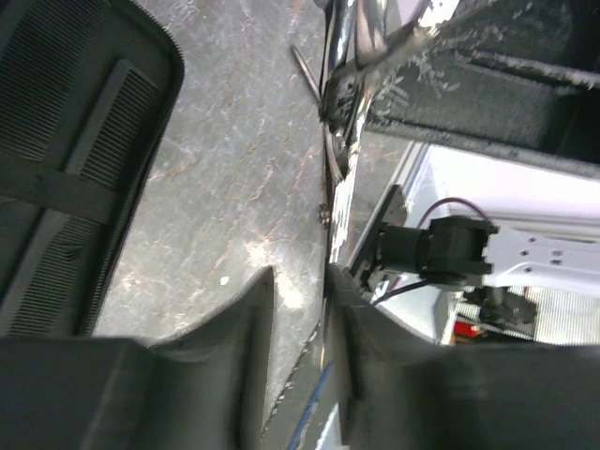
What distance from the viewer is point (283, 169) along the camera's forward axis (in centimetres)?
34.5

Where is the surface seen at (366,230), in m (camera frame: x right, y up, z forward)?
(0.082, -0.005, 0.500)

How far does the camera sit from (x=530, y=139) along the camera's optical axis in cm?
10.3

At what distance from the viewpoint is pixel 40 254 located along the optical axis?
17.8 cm

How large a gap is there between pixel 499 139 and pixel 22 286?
20.9 centimetres

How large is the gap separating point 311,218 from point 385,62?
0.987 ft

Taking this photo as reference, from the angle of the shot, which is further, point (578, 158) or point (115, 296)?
point (115, 296)

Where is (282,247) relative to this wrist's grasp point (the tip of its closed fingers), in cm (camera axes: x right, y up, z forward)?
(-2.1, -0.1, 20.7)

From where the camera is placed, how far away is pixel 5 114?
16.2cm

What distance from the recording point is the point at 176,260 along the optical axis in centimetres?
25.8

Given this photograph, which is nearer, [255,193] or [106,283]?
[106,283]

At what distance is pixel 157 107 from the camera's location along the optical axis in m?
0.219

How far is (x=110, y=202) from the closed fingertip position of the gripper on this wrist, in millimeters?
122

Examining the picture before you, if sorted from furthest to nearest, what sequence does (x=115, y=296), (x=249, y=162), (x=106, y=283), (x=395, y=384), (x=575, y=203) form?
1. (x=575, y=203)
2. (x=249, y=162)
3. (x=115, y=296)
4. (x=106, y=283)
5. (x=395, y=384)

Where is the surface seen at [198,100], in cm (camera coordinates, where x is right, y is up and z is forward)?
(-7.6, 9.0, 26.0)

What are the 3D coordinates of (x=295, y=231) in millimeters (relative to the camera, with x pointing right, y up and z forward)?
(-10, -4, 371)

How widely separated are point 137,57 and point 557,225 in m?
0.790

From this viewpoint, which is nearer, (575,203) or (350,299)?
(350,299)

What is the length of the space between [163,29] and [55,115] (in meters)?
0.080

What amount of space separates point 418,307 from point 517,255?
1.119ft

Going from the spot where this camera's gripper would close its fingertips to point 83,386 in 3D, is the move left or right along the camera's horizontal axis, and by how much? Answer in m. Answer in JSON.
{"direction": "left", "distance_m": 0.017}

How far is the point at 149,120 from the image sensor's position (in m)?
0.215

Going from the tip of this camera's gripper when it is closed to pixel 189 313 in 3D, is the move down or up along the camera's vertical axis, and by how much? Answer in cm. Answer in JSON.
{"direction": "down", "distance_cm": 4.6}

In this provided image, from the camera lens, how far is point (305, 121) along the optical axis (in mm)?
365

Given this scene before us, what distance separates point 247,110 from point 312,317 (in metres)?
0.233

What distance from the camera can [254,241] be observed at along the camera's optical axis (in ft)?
1.057

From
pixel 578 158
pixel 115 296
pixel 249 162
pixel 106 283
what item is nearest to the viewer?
pixel 578 158
